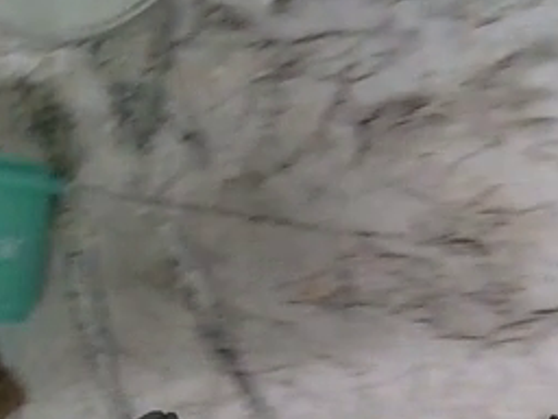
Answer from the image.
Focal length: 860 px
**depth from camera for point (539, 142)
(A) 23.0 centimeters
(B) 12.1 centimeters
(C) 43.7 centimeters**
A

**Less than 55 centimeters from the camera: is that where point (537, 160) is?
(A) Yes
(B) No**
A

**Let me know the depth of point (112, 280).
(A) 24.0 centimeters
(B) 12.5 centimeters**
A

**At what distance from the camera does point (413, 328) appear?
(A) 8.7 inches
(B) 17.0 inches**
A

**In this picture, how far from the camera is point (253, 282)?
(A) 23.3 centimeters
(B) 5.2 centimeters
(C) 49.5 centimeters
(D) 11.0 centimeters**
A

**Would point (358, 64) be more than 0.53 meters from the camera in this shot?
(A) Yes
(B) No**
B

